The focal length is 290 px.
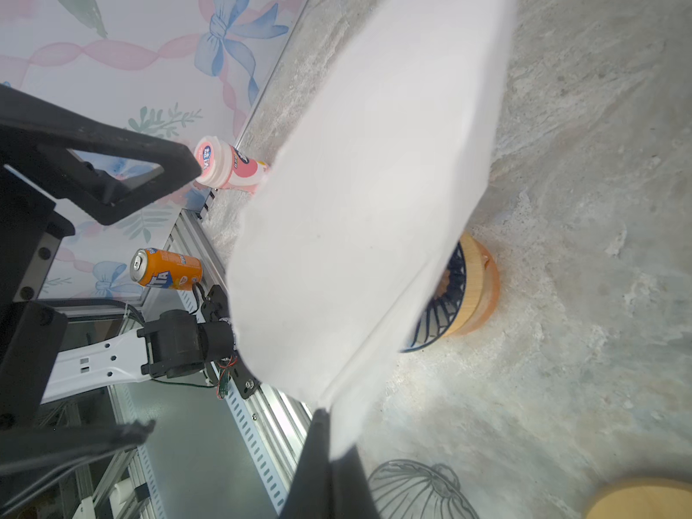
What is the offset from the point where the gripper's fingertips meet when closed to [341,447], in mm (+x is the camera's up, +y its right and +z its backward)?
(6, 6, 20)

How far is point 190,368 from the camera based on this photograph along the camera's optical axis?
1.403ft

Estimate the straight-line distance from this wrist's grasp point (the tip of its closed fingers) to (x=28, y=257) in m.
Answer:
0.15

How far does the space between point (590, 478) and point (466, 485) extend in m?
0.11

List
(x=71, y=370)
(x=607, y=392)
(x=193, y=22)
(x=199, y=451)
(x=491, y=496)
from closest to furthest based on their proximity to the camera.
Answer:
(x=607, y=392), (x=491, y=496), (x=71, y=370), (x=193, y=22), (x=199, y=451)

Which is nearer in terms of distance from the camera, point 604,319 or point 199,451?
point 604,319

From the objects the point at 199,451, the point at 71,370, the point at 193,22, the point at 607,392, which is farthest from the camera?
the point at 199,451

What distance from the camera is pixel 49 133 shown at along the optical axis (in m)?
0.10

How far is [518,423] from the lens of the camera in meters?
0.29

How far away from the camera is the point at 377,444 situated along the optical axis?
0.36 m

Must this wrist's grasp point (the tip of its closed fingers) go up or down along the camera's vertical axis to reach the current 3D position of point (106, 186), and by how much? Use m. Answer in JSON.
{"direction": "up", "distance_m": 0.085}

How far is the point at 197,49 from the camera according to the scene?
471mm

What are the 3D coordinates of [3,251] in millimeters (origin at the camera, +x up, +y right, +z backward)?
(3, -149, -117)

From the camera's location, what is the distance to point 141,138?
0.366 ft

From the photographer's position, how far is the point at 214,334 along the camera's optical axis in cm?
46.4

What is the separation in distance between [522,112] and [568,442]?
290 mm

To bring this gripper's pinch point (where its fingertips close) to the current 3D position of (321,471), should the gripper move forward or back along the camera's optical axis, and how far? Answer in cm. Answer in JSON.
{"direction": "back", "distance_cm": 2.8}

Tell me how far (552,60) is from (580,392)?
286 millimetres

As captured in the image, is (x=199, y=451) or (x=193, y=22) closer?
(x=193, y=22)

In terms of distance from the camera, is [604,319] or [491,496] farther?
[491,496]

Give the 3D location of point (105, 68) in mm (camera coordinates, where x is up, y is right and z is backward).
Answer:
(265, -356, -408)

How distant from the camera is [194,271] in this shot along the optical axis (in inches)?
21.67

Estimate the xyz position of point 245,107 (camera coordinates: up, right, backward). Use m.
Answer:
(0.292, -0.209, -0.583)

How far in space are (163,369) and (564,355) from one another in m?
0.46

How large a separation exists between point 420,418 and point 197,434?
18.15 inches

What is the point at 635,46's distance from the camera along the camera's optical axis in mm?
260

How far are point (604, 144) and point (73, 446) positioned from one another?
0.38 m
